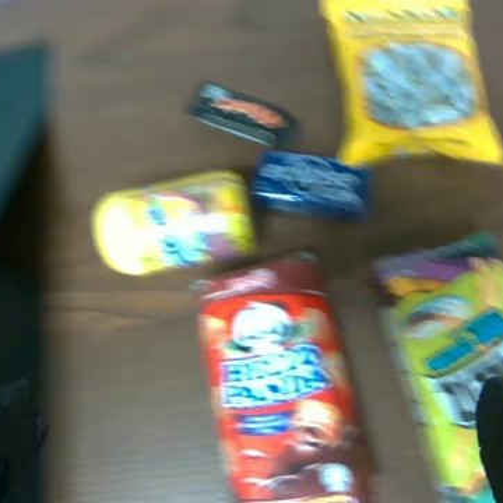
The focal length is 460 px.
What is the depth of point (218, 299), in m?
0.274
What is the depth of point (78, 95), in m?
0.395
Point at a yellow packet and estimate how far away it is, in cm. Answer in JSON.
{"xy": [403, 41], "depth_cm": 34.1}
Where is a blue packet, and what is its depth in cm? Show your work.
Location: (303, 183)
Edge pixels: (255, 177), (369, 192)
Apparent size = sqrt((369 - 255)**2 + (192 - 177)**2) = 115 px
True size ~ 7.9 cm
Distance from the camera = focal length * true size / apparent size = 460 * 7.9 / 115 = 31.6 cm
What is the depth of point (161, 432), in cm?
29.4
